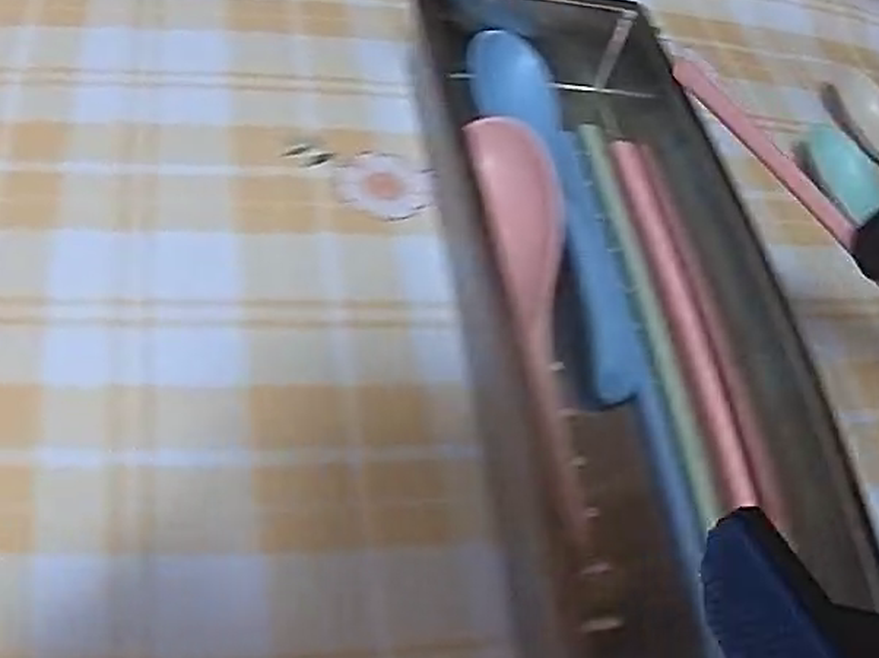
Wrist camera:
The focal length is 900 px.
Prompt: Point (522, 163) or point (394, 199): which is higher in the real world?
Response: Point (522, 163) is higher.

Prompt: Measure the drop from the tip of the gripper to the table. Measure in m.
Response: I'd estimate 0.089m.

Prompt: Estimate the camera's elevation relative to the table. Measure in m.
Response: It's 0.210m up.

